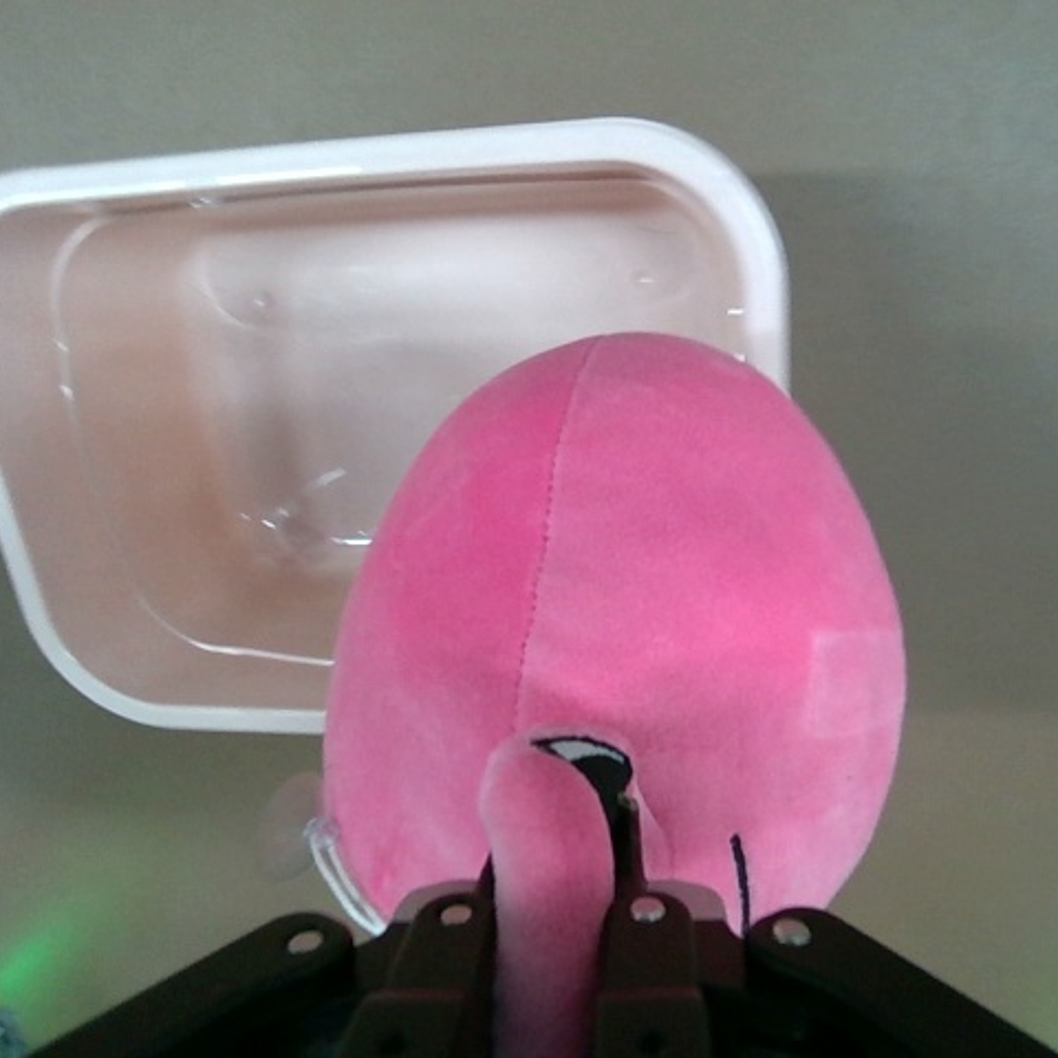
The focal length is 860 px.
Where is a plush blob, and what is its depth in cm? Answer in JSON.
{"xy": [627, 560], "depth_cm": 17.9}
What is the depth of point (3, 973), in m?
0.658
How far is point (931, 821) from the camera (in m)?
0.521
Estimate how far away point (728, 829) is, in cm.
17.0
